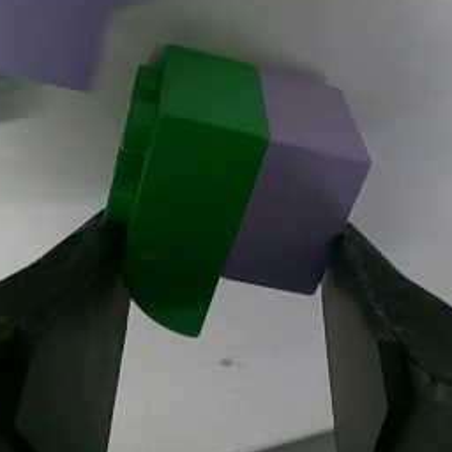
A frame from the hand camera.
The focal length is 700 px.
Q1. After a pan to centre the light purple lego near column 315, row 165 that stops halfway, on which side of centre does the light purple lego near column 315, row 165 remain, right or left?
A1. right

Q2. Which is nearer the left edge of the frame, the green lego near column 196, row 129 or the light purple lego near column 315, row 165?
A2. the green lego

